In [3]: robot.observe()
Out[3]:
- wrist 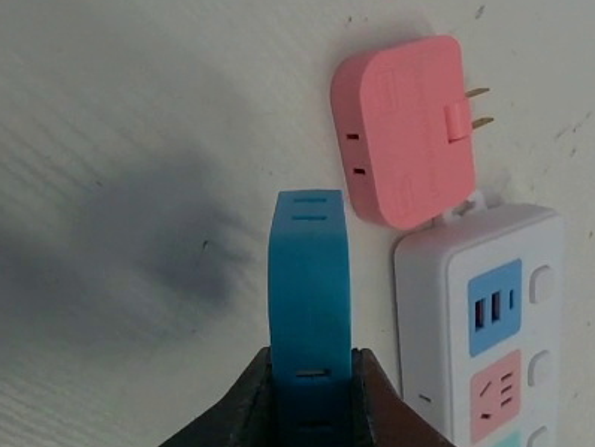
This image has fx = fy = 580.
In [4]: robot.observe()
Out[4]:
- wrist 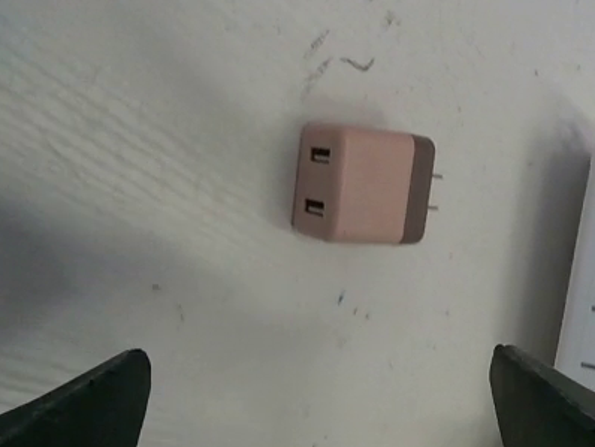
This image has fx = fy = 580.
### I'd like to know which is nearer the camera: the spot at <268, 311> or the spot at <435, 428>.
the spot at <268, 311>

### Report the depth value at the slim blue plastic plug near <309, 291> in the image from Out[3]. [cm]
approx. 11.3 cm

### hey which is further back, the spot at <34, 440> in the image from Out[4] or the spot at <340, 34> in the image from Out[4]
the spot at <340, 34> in the image from Out[4]

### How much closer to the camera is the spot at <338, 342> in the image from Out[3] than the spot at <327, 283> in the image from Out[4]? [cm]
11.2 cm

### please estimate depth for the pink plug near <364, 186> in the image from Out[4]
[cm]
approx. 19.7 cm

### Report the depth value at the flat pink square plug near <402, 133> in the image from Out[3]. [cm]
approx. 20.8 cm

